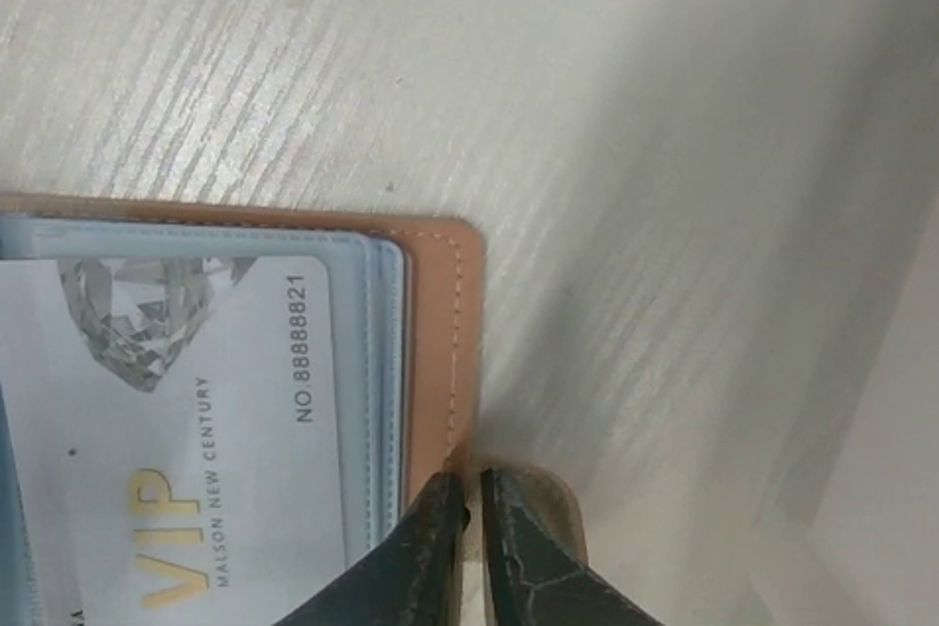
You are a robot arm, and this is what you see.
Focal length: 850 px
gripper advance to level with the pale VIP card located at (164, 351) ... 1 cm.
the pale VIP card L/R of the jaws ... Left.
